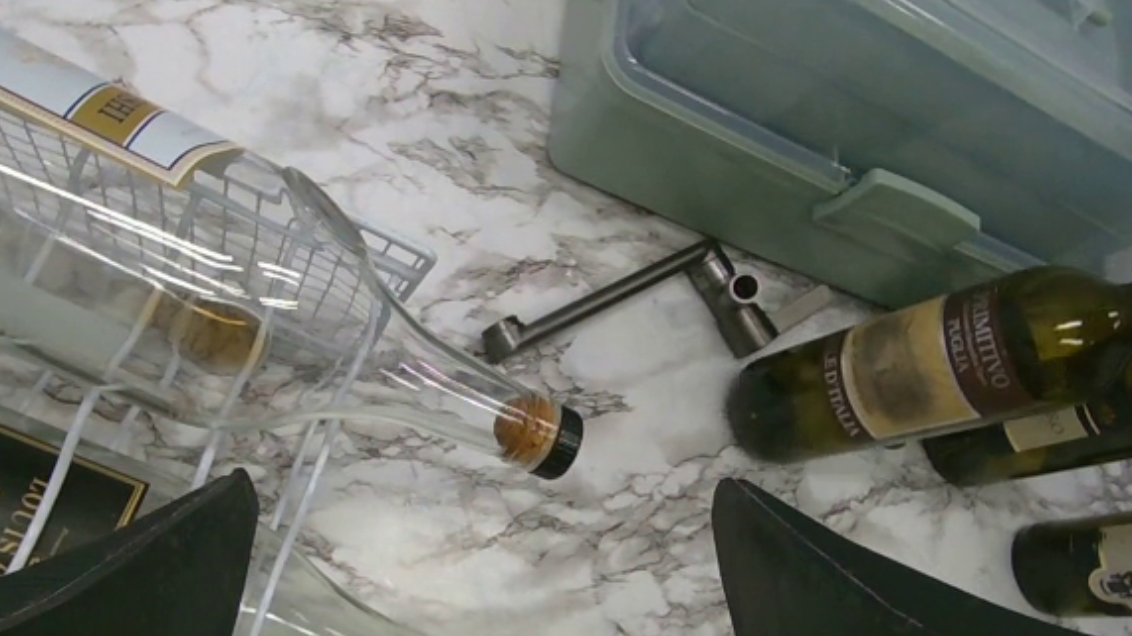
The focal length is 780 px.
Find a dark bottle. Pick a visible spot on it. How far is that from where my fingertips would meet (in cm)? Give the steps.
Where the fingertips would meet: pixel (482, 496), depth ~ 14.9 cm
Dark bottle: pixel (1077, 567), depth ~ 55.9 cm
Ahead = object depth - fingertip depth = 55.9 - 14.9 = 41.0 cm
Right of the fingertips ~ 41.4 cm
Down from the fingertips ~ 10.5 cm
Distance = sqrt(ahead**2 + right**2 + down**2) = sqrt(41.0**2 + 41.4**2 + 10.5**2) = 59.2 cm
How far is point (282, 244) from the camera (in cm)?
23.9
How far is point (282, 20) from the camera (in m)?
0.47
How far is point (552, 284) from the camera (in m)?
0.50
